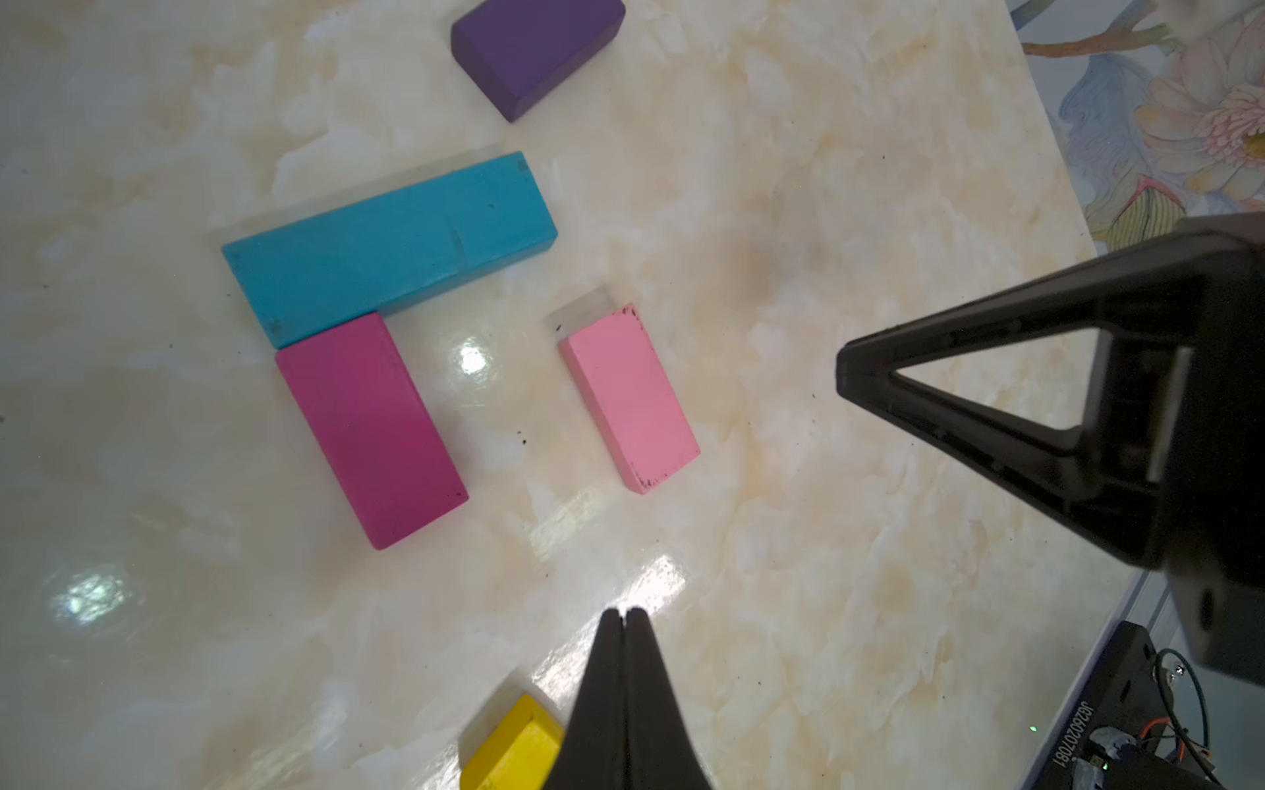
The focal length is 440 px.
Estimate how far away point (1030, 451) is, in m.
0.121
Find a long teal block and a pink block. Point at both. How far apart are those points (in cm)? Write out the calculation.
Long teal block: at (389, 251), depth: about 13.3 cm
Pink block: at (344, 371), depth: about 12.7 cm
Difference in the image plane: about 3.5 cm
Depth difference = 13.3 - 12.7 = 0.6 cm
Distance = sqrt(difference in the image plane^2 + depth difference^2) = sqrt(3.5^2 + 0.6^2) = 3.6 cm
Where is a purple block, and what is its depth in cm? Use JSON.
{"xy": [520, 42], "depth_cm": 15.3}
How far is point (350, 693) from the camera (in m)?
0.136
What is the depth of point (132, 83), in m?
0.124
